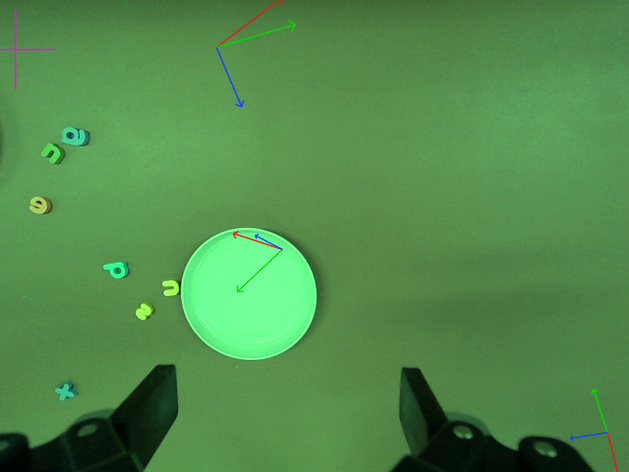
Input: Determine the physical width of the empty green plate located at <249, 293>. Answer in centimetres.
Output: 19.9 cm
